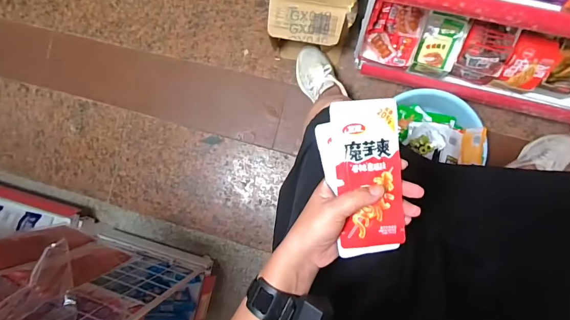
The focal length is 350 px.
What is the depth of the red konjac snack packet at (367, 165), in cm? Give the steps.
Edges: (362, 99), (373, 245)
Actual span ≈ 15.5 cm
Span in pixels = √((373 - 362)² + (245 - 99)²) = 146 px
Depth = focal length · actual span / span in pixels = 350 · 15.5 / 146 = 37.2 cm
